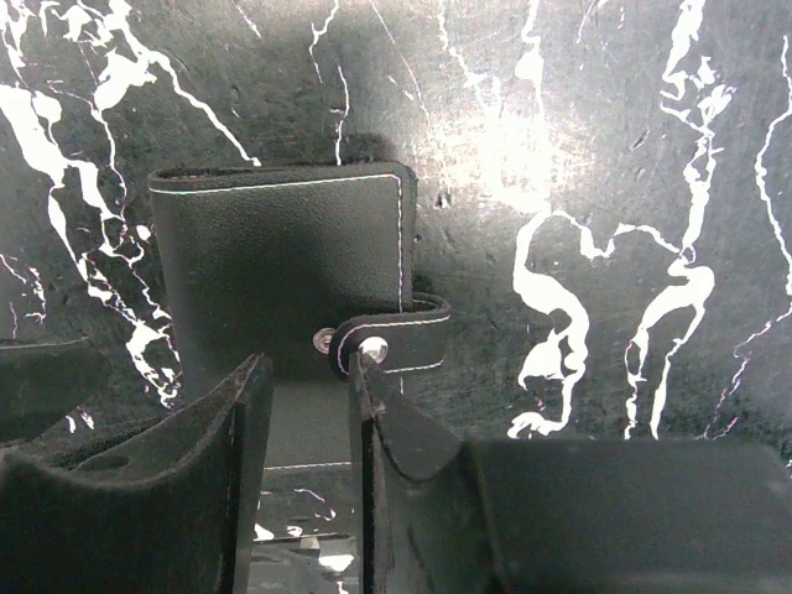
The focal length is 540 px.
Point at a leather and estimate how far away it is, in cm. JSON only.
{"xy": [285, 240], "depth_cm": 14.9}
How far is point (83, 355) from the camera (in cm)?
14.3
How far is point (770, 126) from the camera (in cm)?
15.0
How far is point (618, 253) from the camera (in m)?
0.168
